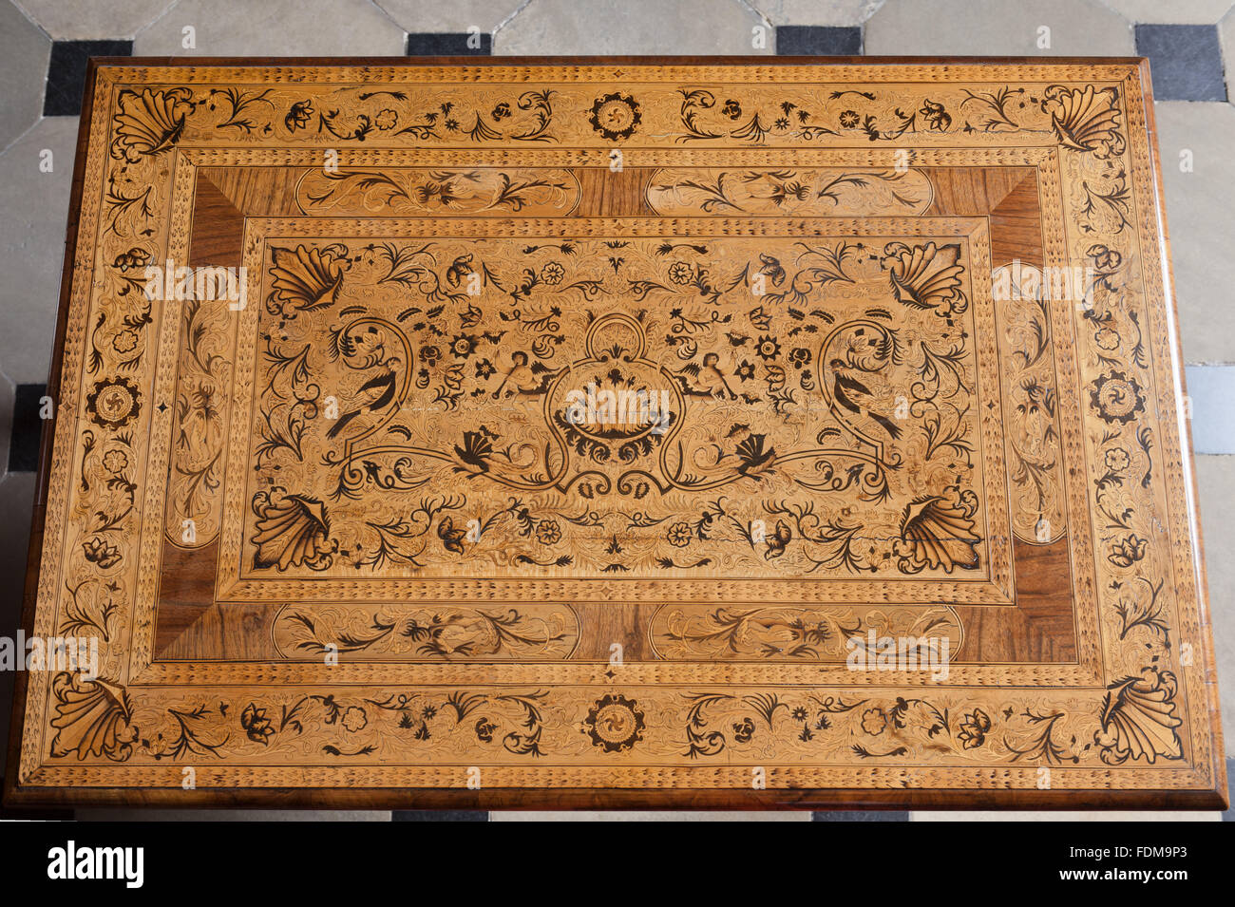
A ruler laid along the grey stone tile at (650, 815) would read about 0.420 meters.
Going straight from the grey stone tile at (650, 815) to the black floor tile at (861, 816) covers 0.283 meters.
